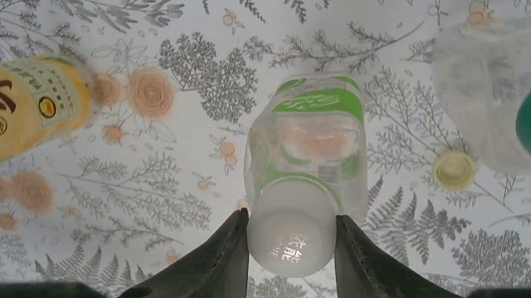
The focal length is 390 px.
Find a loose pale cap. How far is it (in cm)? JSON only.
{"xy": [455, 168], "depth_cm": 30.5}
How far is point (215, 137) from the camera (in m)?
0.328
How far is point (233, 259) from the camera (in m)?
0.103
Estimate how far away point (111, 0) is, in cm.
29.9
